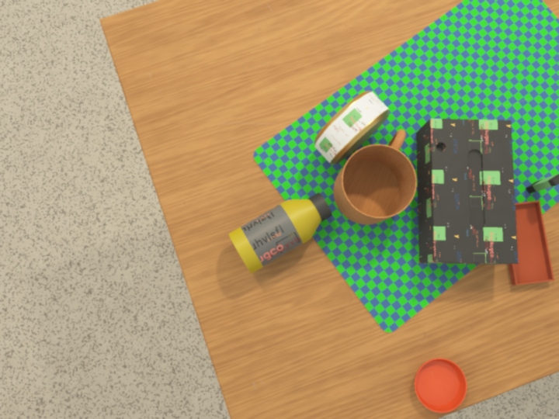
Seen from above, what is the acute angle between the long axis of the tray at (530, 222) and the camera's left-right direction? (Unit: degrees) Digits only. 84
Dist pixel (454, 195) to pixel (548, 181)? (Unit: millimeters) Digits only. 106
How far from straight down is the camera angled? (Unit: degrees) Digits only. 8
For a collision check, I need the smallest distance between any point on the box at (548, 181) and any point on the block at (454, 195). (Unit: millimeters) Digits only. 39
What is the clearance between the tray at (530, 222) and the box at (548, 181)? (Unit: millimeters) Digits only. 10
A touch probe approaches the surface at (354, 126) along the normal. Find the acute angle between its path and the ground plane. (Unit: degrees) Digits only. 76
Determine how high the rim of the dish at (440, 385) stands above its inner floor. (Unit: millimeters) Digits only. 10
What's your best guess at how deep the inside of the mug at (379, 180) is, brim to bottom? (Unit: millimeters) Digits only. 62
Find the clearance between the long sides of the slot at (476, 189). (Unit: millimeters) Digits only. 16
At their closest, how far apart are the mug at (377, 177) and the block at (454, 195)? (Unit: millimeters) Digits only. 21
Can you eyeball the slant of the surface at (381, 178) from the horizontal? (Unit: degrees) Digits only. 0
